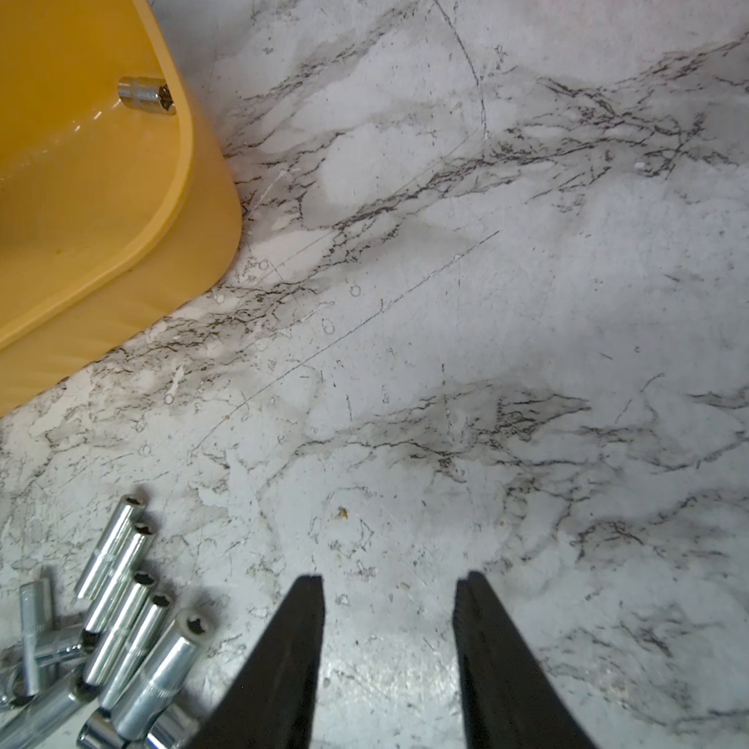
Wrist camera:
> Suppose the shiny steel socket at (131,505) gets flicked horizontally so it leaves the picture as soon as possible. Does it go left or right?
[A] left
[B] right
A
> Are both of these false from the camera's view: 'the slim socket at (110,648) is right of the gripper' and 'the gripper is left of the slim socket at (110,648)'?
[A] no
[B] yes
B
